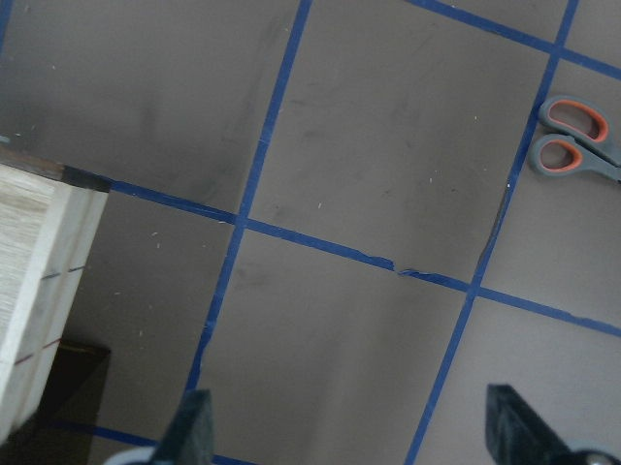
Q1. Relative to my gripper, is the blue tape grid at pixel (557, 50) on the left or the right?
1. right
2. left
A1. 1

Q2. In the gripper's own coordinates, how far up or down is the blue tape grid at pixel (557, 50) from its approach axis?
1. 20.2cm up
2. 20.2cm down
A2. 1

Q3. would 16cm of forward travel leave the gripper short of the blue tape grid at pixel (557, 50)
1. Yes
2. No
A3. 1

